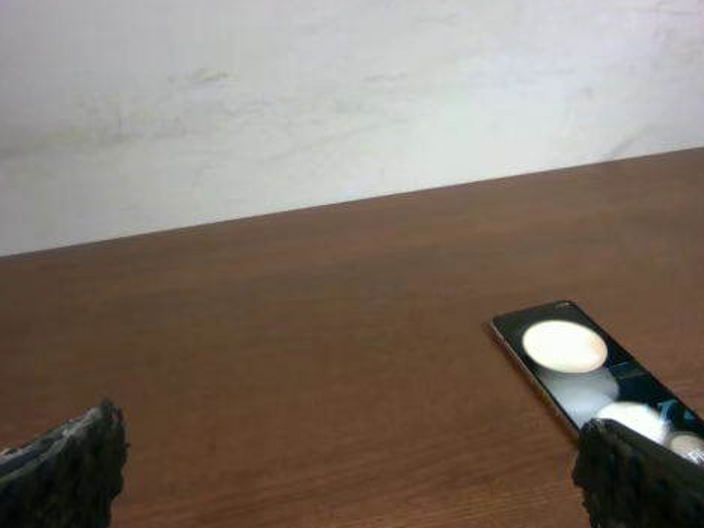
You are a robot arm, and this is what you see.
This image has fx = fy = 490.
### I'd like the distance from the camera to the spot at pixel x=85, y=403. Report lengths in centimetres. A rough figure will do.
36 centimetres.

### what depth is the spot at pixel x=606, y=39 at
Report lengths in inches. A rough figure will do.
22 inches.

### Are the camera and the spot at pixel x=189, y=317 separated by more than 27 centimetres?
Yes.

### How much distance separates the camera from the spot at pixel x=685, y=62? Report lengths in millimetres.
594 millimetres.

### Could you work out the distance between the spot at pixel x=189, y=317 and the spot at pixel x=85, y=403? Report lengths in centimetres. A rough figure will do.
11 centimetres.

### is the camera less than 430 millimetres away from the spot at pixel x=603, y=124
No.

